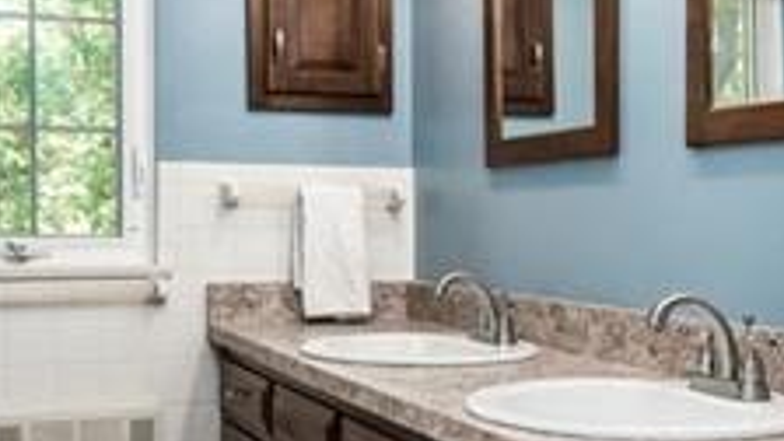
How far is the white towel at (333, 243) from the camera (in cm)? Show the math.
Opposite edges: (333, 182), (332, 323)
Physical span: about 38.3 cm
Span in pixels = sqrt((333 - 332)^2 + (323 - 182)^2) = 141 px
Focal length: about 1080 px
Distance from the camera = focal length * physical span / span in pixels = 1080 * 38.3 / 141 = 293.4 cm
